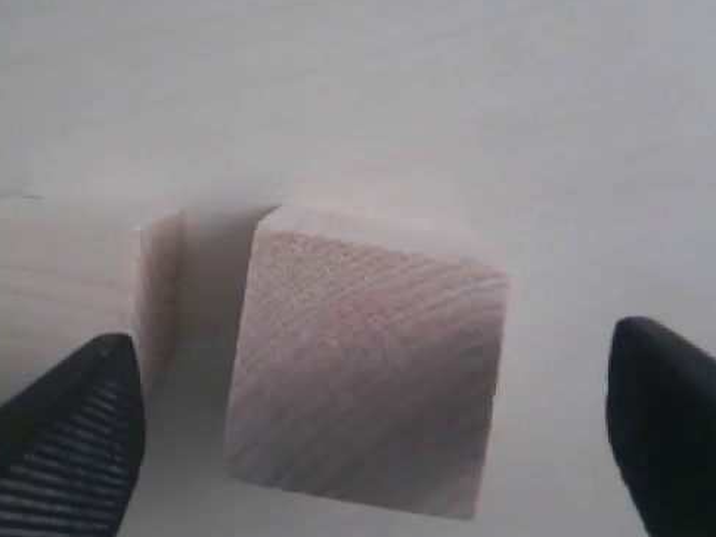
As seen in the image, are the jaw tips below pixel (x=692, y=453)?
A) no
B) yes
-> A
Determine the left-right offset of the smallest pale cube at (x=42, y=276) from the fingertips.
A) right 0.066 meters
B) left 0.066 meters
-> B
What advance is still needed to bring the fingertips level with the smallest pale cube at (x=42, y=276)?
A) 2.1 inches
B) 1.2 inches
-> B
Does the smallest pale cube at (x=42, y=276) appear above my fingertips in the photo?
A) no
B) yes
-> B
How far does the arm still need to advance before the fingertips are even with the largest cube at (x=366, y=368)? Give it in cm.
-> 1.4 centimeters
